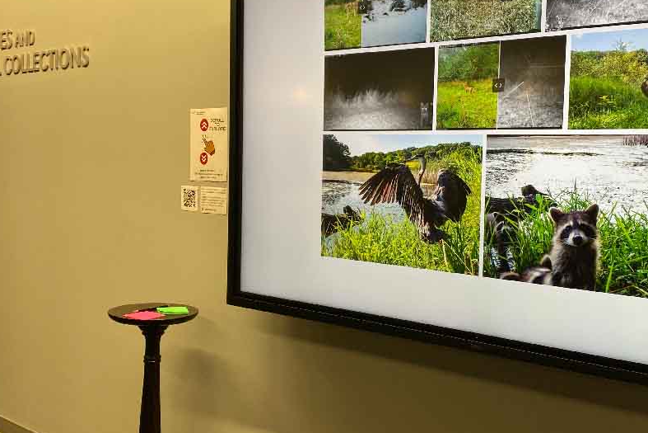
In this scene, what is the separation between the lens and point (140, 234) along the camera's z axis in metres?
2.89

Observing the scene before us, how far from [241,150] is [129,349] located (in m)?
1.12

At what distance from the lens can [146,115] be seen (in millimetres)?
2839

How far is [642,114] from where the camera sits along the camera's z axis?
1.50 meters

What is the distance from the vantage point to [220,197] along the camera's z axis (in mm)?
2577

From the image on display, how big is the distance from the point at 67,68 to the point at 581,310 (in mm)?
2332

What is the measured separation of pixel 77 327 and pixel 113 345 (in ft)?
0.78

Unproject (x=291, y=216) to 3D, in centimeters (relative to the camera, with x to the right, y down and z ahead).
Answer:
(-8, 0, 211)

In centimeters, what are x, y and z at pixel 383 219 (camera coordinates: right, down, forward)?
(14, 1, 194)

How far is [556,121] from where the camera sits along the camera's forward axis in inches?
63.6

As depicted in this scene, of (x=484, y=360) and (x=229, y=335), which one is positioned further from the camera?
(x=229, y=335)

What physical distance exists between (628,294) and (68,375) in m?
2.41

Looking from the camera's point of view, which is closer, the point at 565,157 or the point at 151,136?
the point at 565,157

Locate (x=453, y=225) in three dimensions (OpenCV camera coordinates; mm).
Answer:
(293, 21, 1794)

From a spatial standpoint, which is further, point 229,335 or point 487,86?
point 229,335

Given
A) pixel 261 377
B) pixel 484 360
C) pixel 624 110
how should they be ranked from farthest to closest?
1. pixel 261 377
2. pixel 484 360
3. pixel 624 110

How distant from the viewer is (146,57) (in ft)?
9.29

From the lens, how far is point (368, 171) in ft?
6.44

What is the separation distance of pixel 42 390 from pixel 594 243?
2.58 m

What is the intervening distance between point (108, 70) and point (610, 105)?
201cm

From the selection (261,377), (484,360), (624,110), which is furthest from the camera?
(261,377)

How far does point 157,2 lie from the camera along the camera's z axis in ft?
9.11

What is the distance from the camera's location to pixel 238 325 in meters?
2.56
